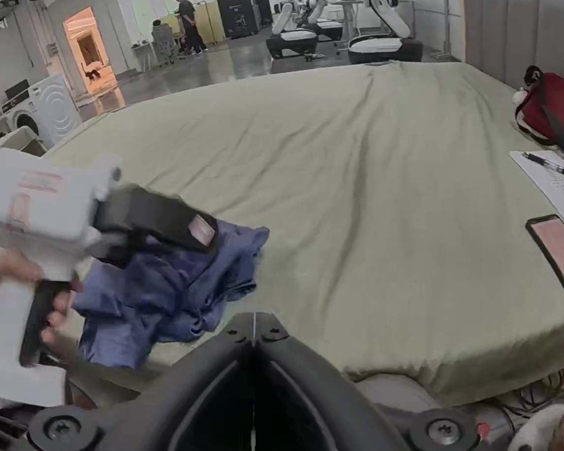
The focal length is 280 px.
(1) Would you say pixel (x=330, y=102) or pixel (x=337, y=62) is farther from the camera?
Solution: Pixel (x=337, y=62).
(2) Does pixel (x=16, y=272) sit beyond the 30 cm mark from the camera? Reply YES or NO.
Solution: NO.
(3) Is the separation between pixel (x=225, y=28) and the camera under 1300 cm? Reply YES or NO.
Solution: YES.
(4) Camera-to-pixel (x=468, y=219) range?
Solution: About 34.0 cm.
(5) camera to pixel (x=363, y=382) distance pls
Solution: About 23.3 cm.
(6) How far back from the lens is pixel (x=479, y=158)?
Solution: About 42.9 cm.
